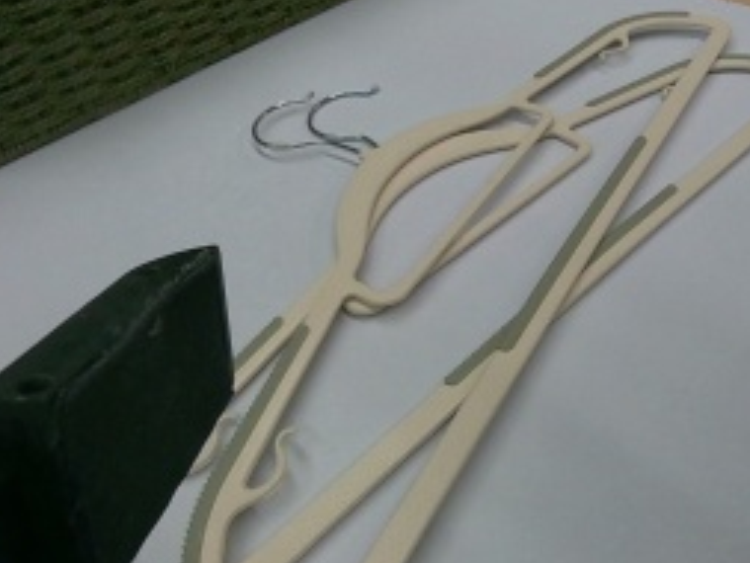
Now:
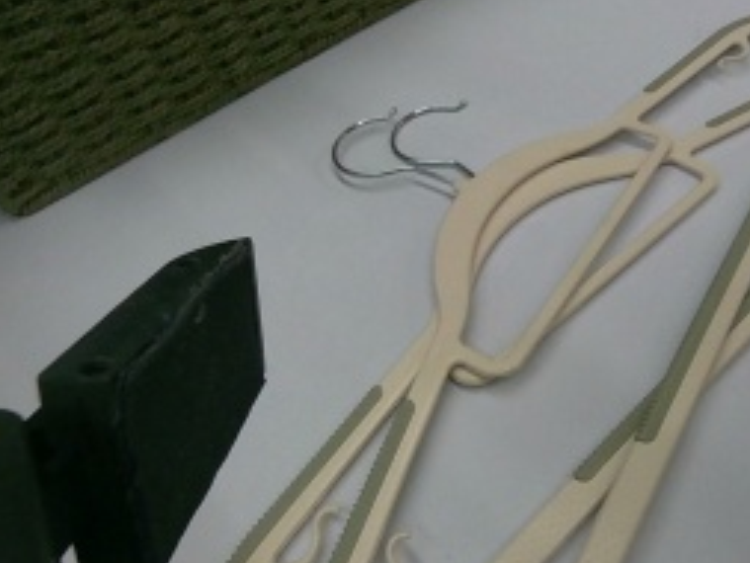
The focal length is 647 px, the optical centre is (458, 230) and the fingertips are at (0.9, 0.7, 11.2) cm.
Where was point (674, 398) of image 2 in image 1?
[531, 320]
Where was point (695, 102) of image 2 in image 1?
[578, 86]
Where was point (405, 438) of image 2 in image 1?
[298, 355]
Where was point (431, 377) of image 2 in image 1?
[326, 308]
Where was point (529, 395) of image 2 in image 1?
[413, 322]
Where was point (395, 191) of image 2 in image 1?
[307, 160]
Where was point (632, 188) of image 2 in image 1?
[514, 156]
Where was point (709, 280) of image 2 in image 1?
[572, 228]
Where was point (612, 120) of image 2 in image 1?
[503, 100]
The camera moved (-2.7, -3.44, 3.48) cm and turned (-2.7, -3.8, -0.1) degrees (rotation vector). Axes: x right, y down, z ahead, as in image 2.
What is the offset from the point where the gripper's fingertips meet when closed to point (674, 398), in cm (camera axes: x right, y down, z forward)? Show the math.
Match in image 1: (531, 320)
Lens distortion: small
Without the rotation = (531, 320) rotated by (2.7, 3.8, 0.1) degrees = (574, 290)
Parallax in y = 290 − 398 = -108 px
Pixels from centre = 290 − 230 = 60 px
Depth = (focal length × move down − pixels from centre × move ahead) / parallax = (647 × (-3.44) − 60 × 3.48) / (-108) = (-2225.68 − 208.8) / (-108) = -2434.48 / (-108) = 22.5 cm
Right of the camera = (x − centre x) × depth / focal length = (674 − 458) × 22.5 / 647 = 7.5 cm
Down from the camera = (y − centre y) × depth / focal length = (398 − 230) × 22.5 / 647 = 5.8 cm
Offset = (right, down, depth) − fingertips = (7.5, 5.8, 22.5) − (0.9, 0.7, 11.2) = (6.6, 5.1, 11.3) cm
Between the fingers? no
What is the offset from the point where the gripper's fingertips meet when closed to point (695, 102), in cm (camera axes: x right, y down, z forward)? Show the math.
Match in image 1: (578, 86)
Lens distortion: small
Without the rotation = (578, 86) rotated by (2.7, 3.8, 0.1) degrees = (625, 51)
Parallax in x = 625 − 695 = -70 px
Pixels from centre = 625 − 458 = 167 px
Depth = (focal length × move right − pixels from centre × move ahead) / parallax = (647 × (-2.7) − 167 × 3.48) / (-70) = (-1746.9 − 581.16) / (-70) = -2328.06 / (-70) = 33.3 cm
Right of the camera = (x − centre x) × depth / focal length = (695 − 458) × 33.3 / 647 = 12.2 cm
Down from the camera = (y − centre y) × depth / focal length = (102 − 230) × 33.3 / 647 = -6.6 cm
Offset = (right, down, depth) − fingertips = (12.2, -6.6, 33.3) − (0.9, 0.7, 11.2) = (11.3, -7.3, 22.1) cm
Between the fingers? no
